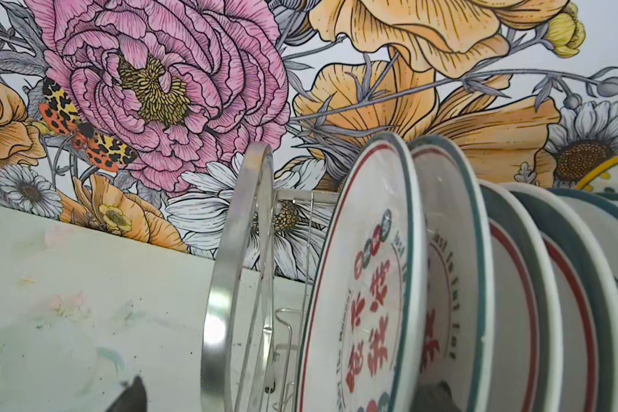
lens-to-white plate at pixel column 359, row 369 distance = 22.2 centimetres
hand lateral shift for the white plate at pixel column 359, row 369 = right 4.7 centimetres
